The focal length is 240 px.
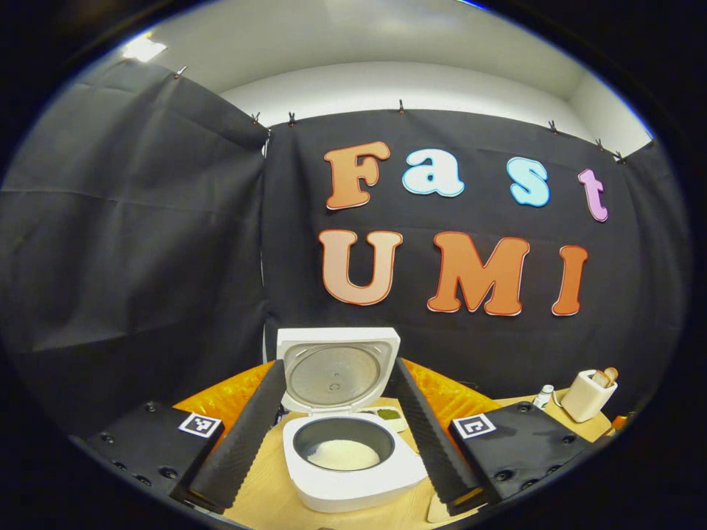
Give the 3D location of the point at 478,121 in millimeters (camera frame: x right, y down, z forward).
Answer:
(535, -679, 705)

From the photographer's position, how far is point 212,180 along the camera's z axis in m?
0.684

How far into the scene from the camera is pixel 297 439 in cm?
34.6

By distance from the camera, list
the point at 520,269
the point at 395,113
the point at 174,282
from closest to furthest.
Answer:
the point at 174,282 → the point at 520,269 → the point at 395,113

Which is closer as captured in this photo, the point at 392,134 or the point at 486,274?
the point at 486,274

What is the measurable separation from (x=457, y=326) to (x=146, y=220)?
40.42 inches

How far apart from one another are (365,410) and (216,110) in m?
1.352

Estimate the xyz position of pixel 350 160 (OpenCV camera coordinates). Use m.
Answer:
(-0.008, -0.474, 0.853)

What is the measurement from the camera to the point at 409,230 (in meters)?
0.785

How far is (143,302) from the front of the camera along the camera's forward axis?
43.5 cm

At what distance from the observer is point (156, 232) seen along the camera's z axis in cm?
47.9

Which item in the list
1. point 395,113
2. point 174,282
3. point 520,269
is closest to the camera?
point 174,282

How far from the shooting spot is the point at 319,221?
89.9 centimetres

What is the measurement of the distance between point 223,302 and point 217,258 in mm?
186

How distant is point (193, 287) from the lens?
24.34 inches

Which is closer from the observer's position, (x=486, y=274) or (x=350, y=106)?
(x=486, y=274)

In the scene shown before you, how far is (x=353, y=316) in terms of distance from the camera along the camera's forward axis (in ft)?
2.832

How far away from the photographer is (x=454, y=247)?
0.728 m

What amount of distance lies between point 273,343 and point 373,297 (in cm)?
52.6

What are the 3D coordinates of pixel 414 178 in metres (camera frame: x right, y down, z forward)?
(0.222, -0.352, 0.776)

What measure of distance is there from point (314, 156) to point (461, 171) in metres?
0.607

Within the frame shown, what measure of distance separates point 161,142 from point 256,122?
0.565m
